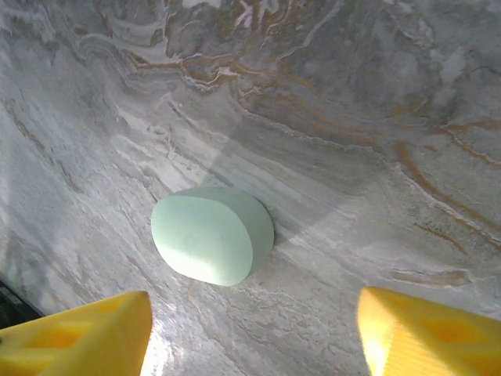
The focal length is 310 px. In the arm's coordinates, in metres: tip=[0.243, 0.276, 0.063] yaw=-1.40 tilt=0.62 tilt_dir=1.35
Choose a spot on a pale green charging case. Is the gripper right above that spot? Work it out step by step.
Pale green charging case: pixel (212, 235)
Spot straight below the gripper: (314, 249)
Offset right in the picture ≈ -0.034 m
Offset up in the picture ≈ 0.009 m
Picture right, in the arm's axes = (cos(yaw), sin(yaw)) = (cos(-1.40), sin(-1.40)) = (0.170, -0.985)
Picture up, in the arm's axes = (-sin(yaw), cos(yaw)) = (0.985, 0.170)
Move = offset right * picture right + offset up * picture up = -0.034 * (0.170, -0.985) + 0.009 * (0.985, 0.170) = (0.003, 0.035) m
Goal = tip + move = (0.243, 0.276) + (0.003, 0.035) = (0.246, 0.311) m
Length of the move = sqrt(0.003^2 + 0.035^2) = 0.035 m
Lined up (within 0.02 m)? 0.035 >= 0.02, so no
